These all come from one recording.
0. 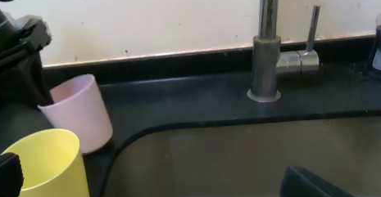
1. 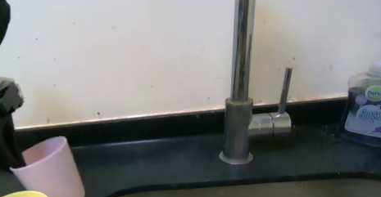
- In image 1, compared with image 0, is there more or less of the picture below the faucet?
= less
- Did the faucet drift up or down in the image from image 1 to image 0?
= up
